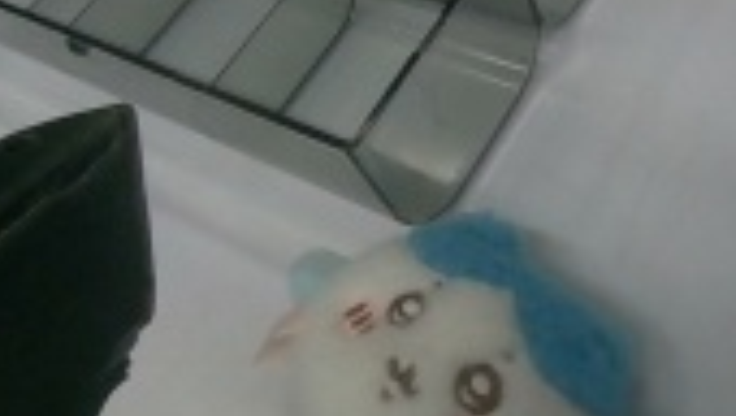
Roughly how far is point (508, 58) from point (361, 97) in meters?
0.045

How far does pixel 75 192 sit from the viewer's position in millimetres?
78

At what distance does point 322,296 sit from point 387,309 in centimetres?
1.9

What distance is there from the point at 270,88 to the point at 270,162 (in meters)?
0.023

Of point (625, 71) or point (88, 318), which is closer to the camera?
point (88, 318)

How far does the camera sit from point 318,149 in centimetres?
19.4

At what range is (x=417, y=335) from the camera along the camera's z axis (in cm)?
17.1

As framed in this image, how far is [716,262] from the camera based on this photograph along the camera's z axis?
0.622ft

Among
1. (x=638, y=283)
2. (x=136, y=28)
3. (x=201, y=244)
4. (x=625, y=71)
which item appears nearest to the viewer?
(x=638, y=283)

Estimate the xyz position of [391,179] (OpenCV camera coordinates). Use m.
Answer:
(0.006, -0.006, 0.199)

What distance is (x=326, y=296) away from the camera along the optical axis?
191 mm

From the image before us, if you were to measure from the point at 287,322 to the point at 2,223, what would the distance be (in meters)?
0.134

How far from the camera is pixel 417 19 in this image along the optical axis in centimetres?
24.7

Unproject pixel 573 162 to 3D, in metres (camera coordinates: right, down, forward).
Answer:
(0.048, -0.010, 0.215)

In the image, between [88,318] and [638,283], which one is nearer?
[88,318]

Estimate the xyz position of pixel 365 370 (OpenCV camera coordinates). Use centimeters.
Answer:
(0.0, 2.8, 17.2)

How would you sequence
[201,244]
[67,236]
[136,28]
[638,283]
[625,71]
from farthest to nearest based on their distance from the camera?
[136,28], [201,244], [625,71], [638,283], [67,236]

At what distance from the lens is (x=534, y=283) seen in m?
0.175

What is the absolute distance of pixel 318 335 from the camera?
18.4 centimetres

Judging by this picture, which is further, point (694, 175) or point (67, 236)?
point (694, 175)

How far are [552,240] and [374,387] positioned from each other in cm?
5.9

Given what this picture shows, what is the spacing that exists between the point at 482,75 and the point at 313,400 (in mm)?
79

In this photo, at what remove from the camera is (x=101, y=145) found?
0.082 meters
